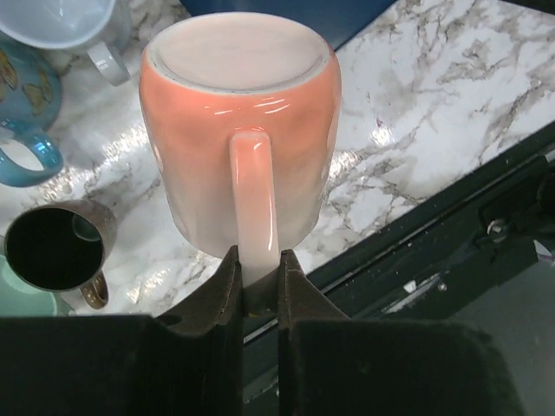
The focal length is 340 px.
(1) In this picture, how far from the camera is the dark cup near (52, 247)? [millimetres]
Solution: 281 mm.
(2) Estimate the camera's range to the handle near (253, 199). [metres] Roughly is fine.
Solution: 0.11 m.
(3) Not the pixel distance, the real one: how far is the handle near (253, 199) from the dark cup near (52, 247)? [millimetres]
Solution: 249 mm.
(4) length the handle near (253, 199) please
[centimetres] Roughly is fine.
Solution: 5 cm.
